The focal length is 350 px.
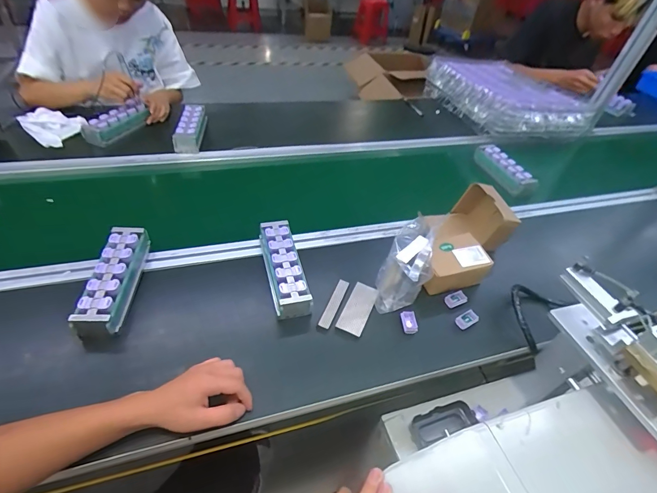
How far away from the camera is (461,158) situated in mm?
1146

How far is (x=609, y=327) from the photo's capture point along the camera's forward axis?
482 millimetres

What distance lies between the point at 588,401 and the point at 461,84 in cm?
104.6

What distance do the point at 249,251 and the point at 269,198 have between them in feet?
1.614

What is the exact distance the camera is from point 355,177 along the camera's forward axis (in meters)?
1.111

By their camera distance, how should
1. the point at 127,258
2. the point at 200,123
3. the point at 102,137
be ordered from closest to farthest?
1. the point at 127,258
2. the point at 102,137
3. the point at 200,123

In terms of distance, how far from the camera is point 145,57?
1.027 m

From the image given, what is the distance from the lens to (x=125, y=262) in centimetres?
56.1

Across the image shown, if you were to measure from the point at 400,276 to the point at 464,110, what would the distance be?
2.899 feet

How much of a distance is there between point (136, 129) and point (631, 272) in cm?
145.2

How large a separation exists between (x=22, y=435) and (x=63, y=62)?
0.970 m

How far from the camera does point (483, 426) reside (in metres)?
0.455

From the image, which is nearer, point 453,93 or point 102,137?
point 102,137

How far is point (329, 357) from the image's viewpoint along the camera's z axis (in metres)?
0.564

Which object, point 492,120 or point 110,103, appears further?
point 492,120

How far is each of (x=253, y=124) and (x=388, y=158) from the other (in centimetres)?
45.8

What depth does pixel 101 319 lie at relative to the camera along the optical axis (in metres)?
0.488

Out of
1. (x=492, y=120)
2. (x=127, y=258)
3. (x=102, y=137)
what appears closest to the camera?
(x=127, y=258)

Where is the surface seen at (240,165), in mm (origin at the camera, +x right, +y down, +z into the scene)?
(-234, -214, 928)

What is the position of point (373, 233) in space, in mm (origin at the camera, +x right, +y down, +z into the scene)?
(95, -28, 750)

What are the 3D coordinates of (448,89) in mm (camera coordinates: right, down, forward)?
(424, -557, 1265)

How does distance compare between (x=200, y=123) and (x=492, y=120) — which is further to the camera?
(x=492, y=120)

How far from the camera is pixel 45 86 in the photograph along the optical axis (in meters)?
0.862
